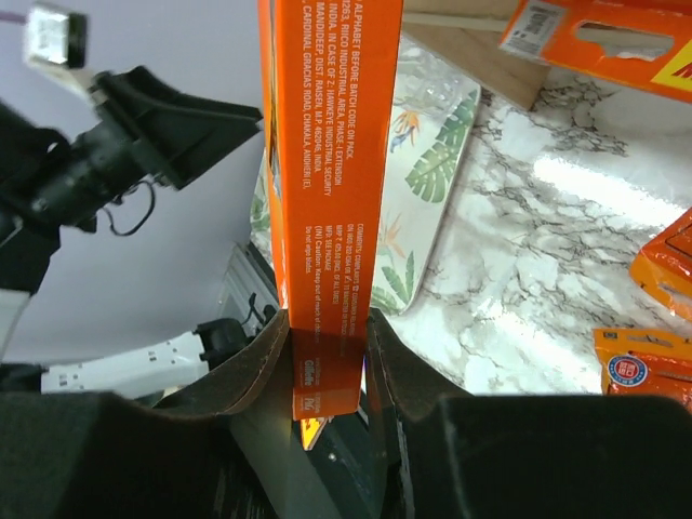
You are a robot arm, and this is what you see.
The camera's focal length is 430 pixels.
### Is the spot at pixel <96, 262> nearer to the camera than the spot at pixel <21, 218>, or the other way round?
The spot at pixel <21, 218>.

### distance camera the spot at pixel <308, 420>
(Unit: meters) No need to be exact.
0.16 m.

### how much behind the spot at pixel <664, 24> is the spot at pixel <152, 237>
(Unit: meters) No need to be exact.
0.65 m.

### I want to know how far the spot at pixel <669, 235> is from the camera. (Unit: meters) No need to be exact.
0.29 m.

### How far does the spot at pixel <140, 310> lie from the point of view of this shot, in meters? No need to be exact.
0.85 m.

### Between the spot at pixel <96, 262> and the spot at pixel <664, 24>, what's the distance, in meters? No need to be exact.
0.83 m.

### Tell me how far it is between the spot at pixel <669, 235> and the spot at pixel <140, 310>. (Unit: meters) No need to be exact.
0.86 m.

